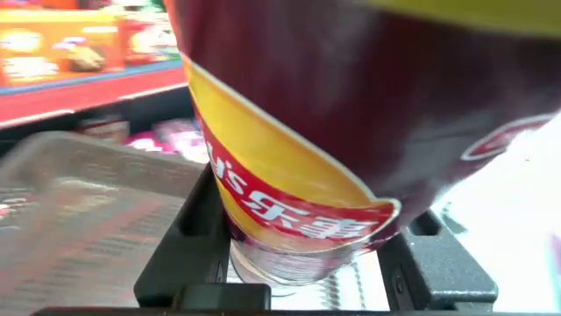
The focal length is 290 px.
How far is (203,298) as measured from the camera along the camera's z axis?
66 mm

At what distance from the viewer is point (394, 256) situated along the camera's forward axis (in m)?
0.087

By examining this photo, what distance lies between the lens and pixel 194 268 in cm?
7.4

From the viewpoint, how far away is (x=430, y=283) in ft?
0.236

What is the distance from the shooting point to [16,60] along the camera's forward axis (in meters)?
0.388
